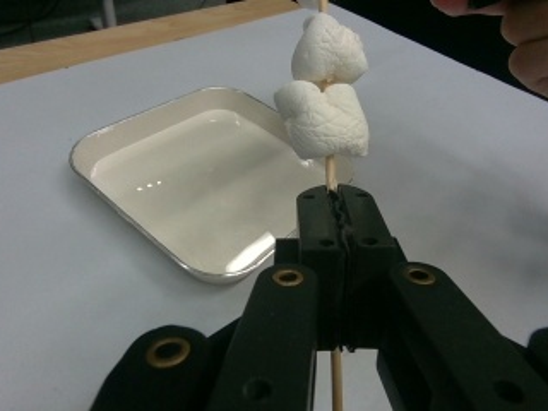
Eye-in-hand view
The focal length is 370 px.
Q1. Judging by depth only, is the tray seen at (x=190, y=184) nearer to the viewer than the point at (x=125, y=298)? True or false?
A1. false

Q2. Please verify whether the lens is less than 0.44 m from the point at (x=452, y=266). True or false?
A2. true

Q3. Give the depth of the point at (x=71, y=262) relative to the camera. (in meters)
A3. It's 0.210 m away.

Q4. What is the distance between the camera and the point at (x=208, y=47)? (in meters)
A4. Around 0.408 m.

